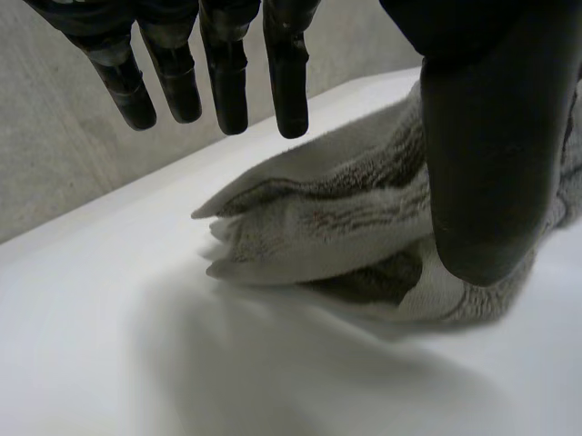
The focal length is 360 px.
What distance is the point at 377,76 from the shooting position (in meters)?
0.841

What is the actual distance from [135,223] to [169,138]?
0.977 ft

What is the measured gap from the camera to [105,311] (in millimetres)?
274

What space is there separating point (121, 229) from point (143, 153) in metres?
0.267

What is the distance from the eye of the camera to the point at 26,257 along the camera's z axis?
0.436 meters

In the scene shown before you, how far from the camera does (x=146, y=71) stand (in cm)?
62.5

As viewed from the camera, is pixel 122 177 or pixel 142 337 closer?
pixel 142 337

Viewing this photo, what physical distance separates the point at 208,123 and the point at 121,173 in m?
0.195

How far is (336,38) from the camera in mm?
885

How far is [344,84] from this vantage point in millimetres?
900

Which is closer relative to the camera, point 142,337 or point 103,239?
point 142,337

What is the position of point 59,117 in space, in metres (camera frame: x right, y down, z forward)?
(-0.367, -0.164, 0.558)

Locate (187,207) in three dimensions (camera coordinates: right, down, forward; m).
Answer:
(-0.121, -0.016, 0.417)

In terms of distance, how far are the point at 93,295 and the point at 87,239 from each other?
0.154 m

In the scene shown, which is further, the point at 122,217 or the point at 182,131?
the point at 182,131

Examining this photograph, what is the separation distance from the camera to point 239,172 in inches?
18.88

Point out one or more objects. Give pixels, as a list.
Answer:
- layered towel [328, 219]

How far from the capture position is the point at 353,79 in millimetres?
945
